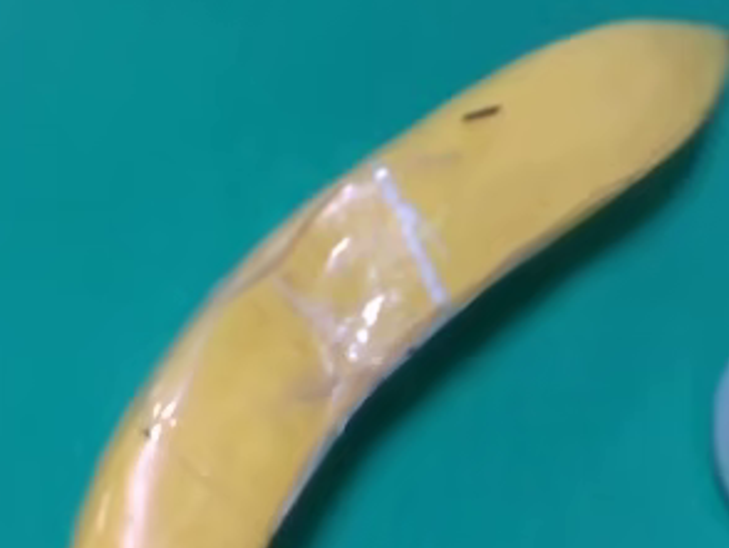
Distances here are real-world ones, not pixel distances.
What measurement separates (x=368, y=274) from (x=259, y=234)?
34 millimetres

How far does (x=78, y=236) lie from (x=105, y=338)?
0.019 metres

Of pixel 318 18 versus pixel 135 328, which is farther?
pixel 318 18

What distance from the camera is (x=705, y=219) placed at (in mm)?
299

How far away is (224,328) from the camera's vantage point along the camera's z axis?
0.792ft

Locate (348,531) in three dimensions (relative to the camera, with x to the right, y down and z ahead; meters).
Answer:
(-0.003, 0.046, 0.267)

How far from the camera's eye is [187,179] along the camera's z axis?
27.4 cm

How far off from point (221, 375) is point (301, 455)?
0.018 metres

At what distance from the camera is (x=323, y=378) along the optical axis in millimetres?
243

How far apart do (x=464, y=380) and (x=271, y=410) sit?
52mm

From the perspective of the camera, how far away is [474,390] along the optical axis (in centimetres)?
27.9

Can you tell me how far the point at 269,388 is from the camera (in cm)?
24.0

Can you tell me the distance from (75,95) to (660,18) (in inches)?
4.64

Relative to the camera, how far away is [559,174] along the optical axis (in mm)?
261

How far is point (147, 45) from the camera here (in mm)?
277

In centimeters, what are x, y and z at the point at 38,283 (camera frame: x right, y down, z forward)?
(-5.7, 0.2, 26.3)

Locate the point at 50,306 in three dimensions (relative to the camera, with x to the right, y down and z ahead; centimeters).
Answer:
(-5.5, 0.6, 26.2)

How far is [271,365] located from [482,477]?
0.181 ft

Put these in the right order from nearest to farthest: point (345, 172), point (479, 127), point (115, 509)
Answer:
1. point (115, 509)
2. point (479, 127)
3. point (345, 172)

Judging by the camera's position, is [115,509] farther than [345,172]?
No

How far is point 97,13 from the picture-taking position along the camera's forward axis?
27.6 centimetres

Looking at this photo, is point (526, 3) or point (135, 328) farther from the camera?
point (526, 3)

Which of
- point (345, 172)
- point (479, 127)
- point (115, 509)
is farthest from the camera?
point (345, 172)
